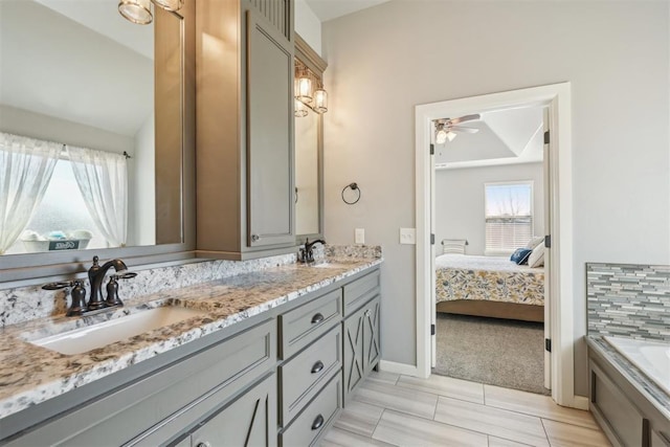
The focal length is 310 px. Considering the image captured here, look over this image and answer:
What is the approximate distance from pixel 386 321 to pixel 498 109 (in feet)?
6.16

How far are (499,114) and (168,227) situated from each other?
4.07 meters

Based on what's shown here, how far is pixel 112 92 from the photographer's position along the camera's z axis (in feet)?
4.45

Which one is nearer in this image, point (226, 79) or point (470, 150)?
point (226, 79)

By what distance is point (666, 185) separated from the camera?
1932mm

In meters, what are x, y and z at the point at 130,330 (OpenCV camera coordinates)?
(-0.76, 0.40, 1.15)

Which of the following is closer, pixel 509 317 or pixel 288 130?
pixel 288 130

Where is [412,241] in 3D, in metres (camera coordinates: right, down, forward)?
(0.63, 0.14, 2.53)

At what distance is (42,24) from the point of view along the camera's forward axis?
113 centimetres

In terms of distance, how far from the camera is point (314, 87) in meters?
2.72

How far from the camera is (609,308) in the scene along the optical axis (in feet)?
6.69

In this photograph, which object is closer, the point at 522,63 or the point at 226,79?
the point at 226,79

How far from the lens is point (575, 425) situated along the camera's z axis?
192 cm

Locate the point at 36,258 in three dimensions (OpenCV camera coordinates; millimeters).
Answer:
(-1021, 118, 1063)

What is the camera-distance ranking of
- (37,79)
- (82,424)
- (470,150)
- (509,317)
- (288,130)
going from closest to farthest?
(82,424), (37,79), (288,130), (509,317), (470,150)

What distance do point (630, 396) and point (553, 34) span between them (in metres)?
2.23

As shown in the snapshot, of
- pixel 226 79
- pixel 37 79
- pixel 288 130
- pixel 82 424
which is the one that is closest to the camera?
pixel 82 424

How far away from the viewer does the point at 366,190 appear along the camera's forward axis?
269 centimetres

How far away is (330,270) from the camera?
1992 millimetres

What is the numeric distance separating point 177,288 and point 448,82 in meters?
2.36

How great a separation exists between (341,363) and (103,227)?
4.76ft

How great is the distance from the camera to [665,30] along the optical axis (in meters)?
1.93

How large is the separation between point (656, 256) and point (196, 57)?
2968 millimetres
